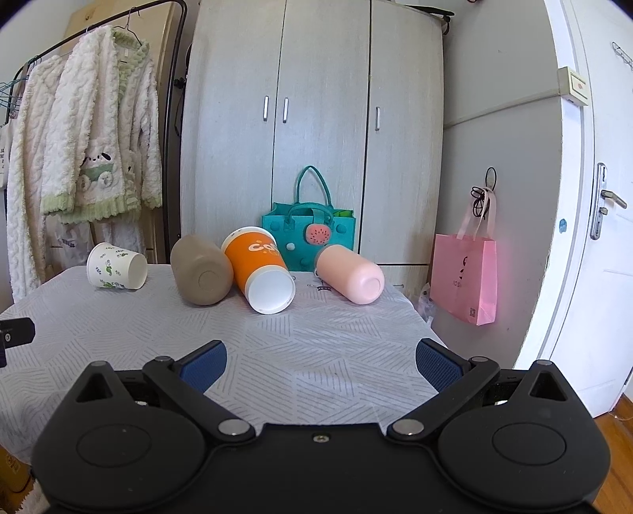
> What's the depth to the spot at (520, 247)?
Around 706 millimeters.
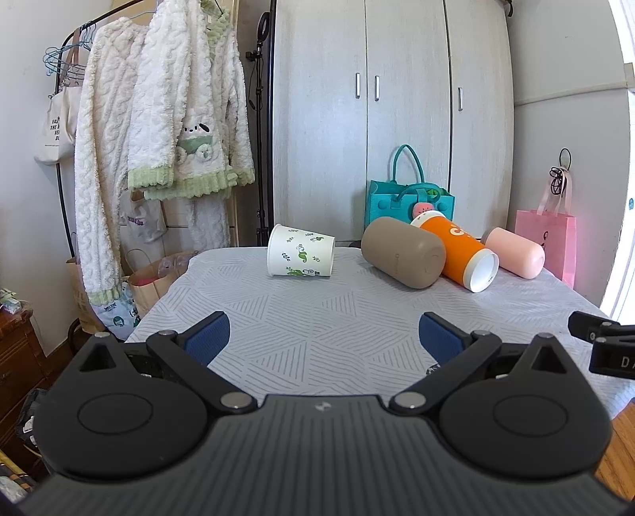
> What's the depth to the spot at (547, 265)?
Around 828 millimeters.
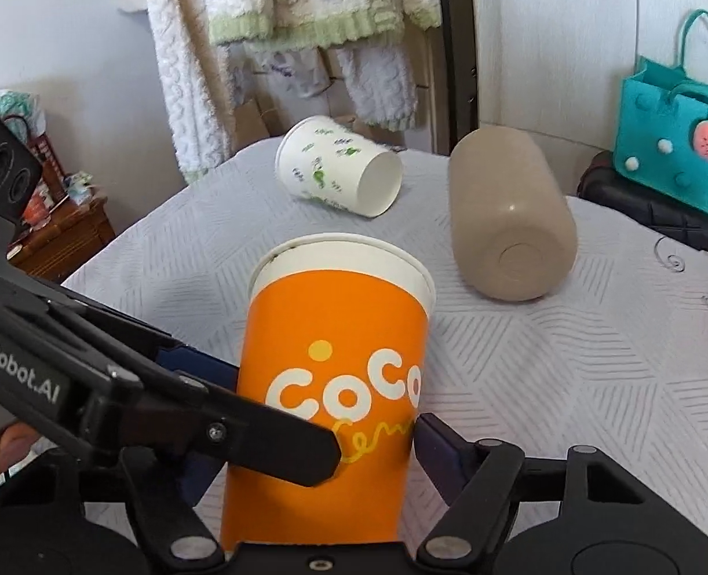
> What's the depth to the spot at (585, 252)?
Around 282 millimeters.
